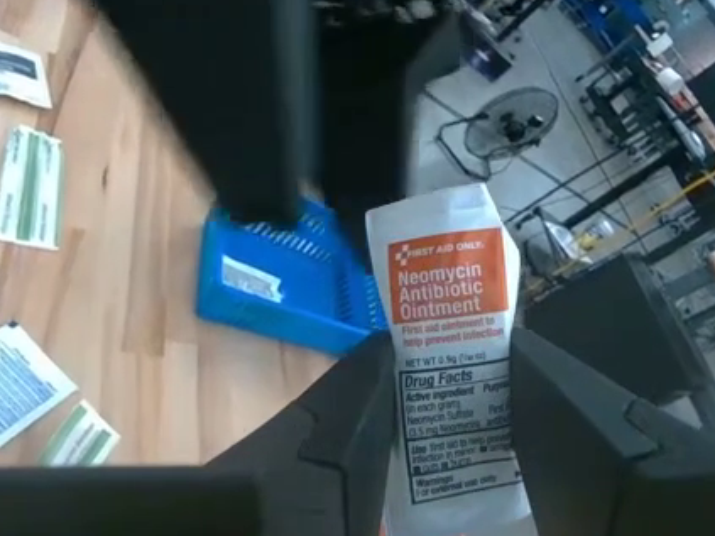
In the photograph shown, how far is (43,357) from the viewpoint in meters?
0.31

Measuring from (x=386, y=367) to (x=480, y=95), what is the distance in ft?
13.20

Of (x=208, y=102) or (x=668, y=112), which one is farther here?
(x=668, y=112)

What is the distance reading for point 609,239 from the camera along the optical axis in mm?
3053

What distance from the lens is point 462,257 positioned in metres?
0.10

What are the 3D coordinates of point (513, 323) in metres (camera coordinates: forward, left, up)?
(0.101, -0.029, -0.010)

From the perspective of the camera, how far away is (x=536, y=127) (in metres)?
2.95

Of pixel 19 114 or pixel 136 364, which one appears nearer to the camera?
pixel 136 364

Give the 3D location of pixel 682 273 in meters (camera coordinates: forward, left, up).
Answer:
(2.752, -1.718, -0.027)

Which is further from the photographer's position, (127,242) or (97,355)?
(127,242)

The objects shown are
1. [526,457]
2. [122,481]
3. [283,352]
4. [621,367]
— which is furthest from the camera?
[621,367]

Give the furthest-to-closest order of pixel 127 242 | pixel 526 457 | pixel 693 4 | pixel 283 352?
pixel 693 4, pixel 283 352, pixel 127 242, pixel 526 457

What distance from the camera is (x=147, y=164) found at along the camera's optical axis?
16.95 inches

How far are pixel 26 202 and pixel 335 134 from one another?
280 mm

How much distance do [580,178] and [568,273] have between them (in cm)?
160.9

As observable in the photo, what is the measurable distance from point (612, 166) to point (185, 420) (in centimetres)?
443.7

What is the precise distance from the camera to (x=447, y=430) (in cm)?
9.5

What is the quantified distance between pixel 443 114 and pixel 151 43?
330.4 centimetres

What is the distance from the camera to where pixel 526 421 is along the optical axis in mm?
90

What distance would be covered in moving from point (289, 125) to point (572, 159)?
4.65m

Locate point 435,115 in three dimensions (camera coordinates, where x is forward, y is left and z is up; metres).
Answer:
(3.133, -0.457, 0.883)

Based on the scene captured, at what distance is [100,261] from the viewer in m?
0.36

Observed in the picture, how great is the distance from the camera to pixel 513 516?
9.4 cm
